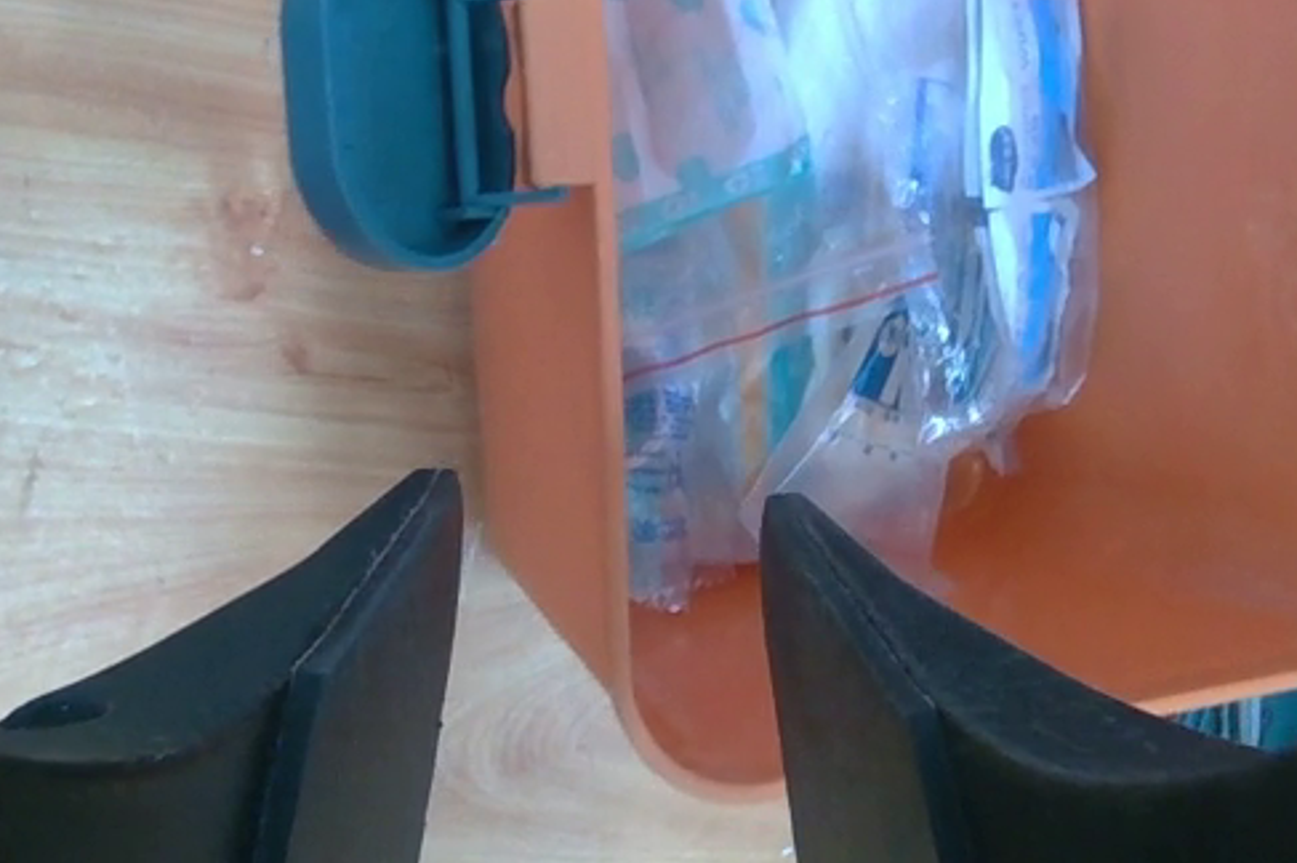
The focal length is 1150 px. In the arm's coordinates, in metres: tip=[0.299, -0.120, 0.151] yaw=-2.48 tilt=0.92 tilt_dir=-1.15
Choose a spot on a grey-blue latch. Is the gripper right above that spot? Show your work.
Grey-blue latch: pixel (374, 91)
Spot straight below the gripper: (440, 445)
Offset right in the picture: about -0.030 m
Offset up in the picture: about 0.053 m
Picture right, in the arm's axes = (cos(yaw), sin(yaw)) = (cos(-2.48), sin(-2.48)) = (-0.789, -0.614)
Picture up, in the arm's axes = (-sin(yaw), cos(yaw)) = (0.614, -0.789)
Move = offset right * picture right + offset up * picture up = -0.030 * (-0.789, -0.614) + 0.053 * (0.614, -0.789) = (0.056, -0.023) m
Target = tip + move = (0.299, -0.120) + (0.056, -0.023) = (0.355, -0.143) m
Length of the move = sqrt(0.056^2 + (-0.023)^2) = 0.061 m
Lined up (within 0.02 m)? 0.061 >= 0.02, so no
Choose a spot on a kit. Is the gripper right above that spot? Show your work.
Kit: pixel (1194, 520)
Spot straight below the gripper: (440, 445)
Offset right in the picture: about 0.155 m
Offset up in the picture: about -0.012 m
Picture right, in the arm's axes = (cos(yaw), sin(yaw)) = (cos(-2.48), sin(-2.48)) = (-0.789, -0.614)
Picture up, in the arm's axes = (-sin(yaw), cos(yaw)) = (0.614, -0.789)
Move = offset right * picture right + offset up * picture up = 0.155 * (-0.789, -0.614) + (-0.012) * (0.614, -0.789) = (-0.130, -0.086) m
Target = tip + move = (0.299, -0.120) + (-0.130, -0.086) = (0.169, -0.206) m
Length of the move = sqrt((-0.130)^2 + (-0.086)^2) = 0.156 m
Lined up (within 0.02 m)? 0.156 >= 0.02, so no
